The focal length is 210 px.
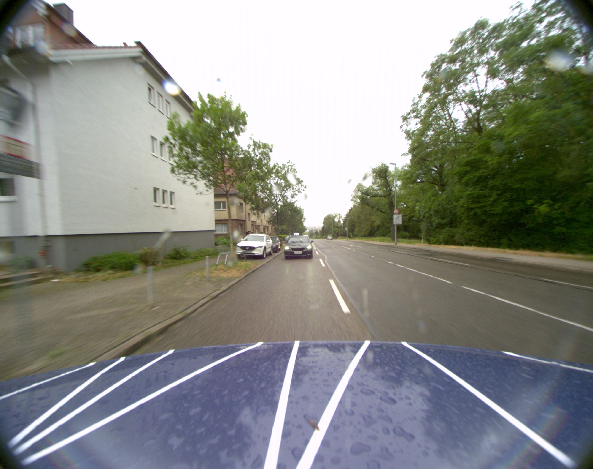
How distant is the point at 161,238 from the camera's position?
38.6 feet

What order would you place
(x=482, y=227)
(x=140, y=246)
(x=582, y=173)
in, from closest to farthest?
(x=140, y=246)
(x=582, y=173)
(x=482, y=227)

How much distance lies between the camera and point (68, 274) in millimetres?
7133

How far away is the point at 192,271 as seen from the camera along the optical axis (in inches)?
381

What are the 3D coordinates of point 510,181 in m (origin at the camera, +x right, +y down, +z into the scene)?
(14.47, -3.74, 14.13)

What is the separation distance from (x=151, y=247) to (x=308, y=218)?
145 feet

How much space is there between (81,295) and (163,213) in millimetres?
6943

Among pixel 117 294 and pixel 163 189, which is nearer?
pixel 117 294

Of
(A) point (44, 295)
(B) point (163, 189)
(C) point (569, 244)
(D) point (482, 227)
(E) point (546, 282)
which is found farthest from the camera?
(D) point (482, 227)

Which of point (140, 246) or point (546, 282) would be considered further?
point (140, 246)

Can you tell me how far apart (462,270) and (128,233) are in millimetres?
14923

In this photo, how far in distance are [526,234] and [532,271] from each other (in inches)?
426

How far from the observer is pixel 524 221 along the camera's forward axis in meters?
14.8

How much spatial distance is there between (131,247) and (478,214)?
2520cm

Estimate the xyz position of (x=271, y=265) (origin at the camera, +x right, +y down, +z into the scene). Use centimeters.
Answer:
(-150, 162, 1182)

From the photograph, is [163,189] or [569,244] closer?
[163,189]

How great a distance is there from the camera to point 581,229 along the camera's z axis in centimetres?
1288

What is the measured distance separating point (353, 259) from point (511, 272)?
22.5ft

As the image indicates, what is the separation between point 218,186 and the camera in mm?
8486

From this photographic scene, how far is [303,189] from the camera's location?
2356 centimetres

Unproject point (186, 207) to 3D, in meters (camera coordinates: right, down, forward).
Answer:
(-7.55, -1.97, 14.19)

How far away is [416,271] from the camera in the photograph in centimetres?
858

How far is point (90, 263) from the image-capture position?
25.4ft
